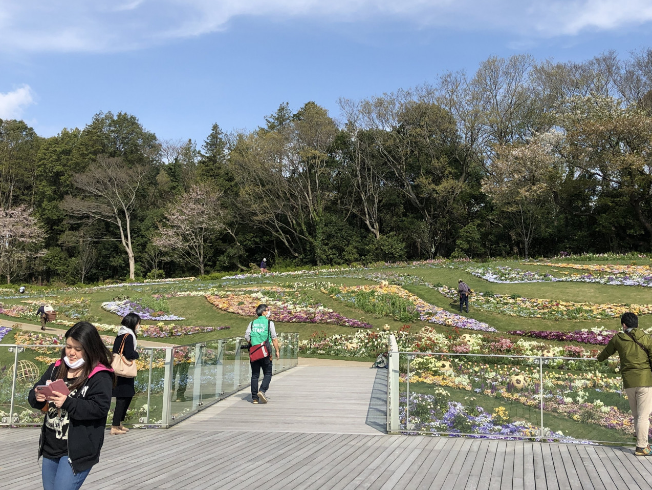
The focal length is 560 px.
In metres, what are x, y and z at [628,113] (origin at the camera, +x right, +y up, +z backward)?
(19.03, 8.27, -33.50)

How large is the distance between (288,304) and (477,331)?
7979 mm

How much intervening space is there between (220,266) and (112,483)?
151ft

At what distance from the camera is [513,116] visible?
43.5 meters

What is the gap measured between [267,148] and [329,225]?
26.8 ft

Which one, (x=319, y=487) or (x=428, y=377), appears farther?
(x=428, y=377)

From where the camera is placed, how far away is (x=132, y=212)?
54552 mm

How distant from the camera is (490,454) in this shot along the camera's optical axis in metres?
6.97

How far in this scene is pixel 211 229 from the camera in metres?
50.6

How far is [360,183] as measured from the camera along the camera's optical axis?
48305 mm

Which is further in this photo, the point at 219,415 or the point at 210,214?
the point at 210,214

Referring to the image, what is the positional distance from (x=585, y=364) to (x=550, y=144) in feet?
116

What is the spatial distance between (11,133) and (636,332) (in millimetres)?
66304

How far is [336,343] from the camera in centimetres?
1730

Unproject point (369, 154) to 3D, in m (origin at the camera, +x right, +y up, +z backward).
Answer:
(3.78, 7.83, -48.04)

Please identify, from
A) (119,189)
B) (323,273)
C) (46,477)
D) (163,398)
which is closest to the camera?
(46,477)

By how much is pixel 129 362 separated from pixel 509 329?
1342 cm

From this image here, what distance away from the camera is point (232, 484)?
607cm

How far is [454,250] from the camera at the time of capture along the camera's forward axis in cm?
4353

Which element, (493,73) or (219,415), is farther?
(493,73)

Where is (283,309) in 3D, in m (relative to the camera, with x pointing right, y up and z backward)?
(-1.57, -2.41, -21.84)

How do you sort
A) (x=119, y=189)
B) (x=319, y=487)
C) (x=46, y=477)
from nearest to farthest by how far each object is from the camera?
(x=46, y=477) → (x=319, y=487) → (x=119, y=189)

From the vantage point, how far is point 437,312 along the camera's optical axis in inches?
777
